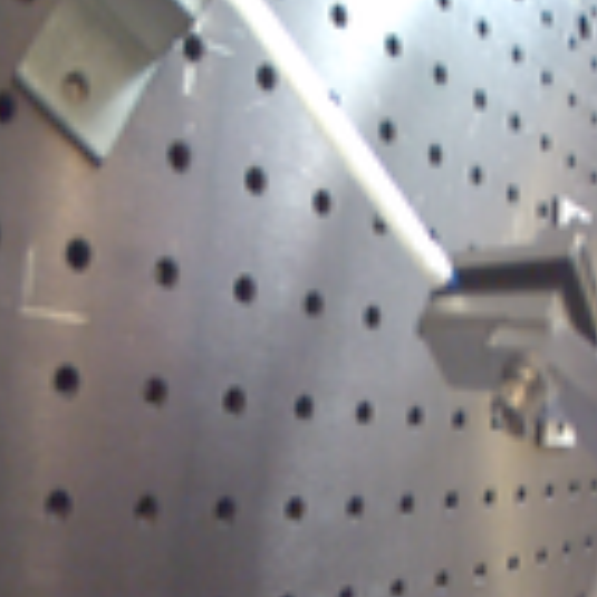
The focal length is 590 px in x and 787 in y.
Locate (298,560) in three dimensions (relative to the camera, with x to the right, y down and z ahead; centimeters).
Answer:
(0.0, 6.4, 18.3)

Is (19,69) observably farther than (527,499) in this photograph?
No

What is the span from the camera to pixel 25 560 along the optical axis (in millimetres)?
135

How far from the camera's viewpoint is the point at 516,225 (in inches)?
9.61

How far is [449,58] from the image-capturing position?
0.719ft

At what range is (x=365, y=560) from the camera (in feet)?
0.651

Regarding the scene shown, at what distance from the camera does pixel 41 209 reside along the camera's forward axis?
13.8 centimetres

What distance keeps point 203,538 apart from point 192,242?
6.4 centimetres

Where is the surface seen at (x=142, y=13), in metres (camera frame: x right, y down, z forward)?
(-0.040, -0.054, 0.138)

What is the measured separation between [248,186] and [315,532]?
88 mm

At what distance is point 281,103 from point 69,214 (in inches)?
2.75

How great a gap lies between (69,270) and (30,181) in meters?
0.020

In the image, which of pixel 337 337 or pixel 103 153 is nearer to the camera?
pixel 103 153

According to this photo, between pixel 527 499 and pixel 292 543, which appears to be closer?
pixel 292 543

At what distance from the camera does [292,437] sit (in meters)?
0.181

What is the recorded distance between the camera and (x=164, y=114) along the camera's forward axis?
0.512ft

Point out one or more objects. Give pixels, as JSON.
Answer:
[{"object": "cable", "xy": [326, 125]}]

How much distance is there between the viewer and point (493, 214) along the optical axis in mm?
235
